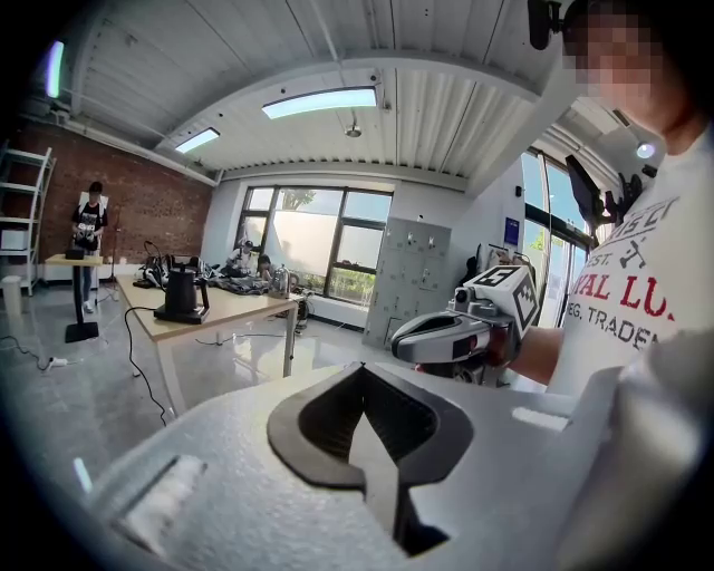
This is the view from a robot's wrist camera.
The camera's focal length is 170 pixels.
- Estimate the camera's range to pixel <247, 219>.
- 3405 millimeters
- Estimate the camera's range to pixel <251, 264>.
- 3363 millimeters
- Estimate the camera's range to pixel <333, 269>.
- 3123 millimeters
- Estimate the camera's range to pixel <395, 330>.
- 2236 millimeters
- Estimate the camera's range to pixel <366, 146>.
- 2077 millimeters
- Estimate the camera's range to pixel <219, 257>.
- 3186 millimeters
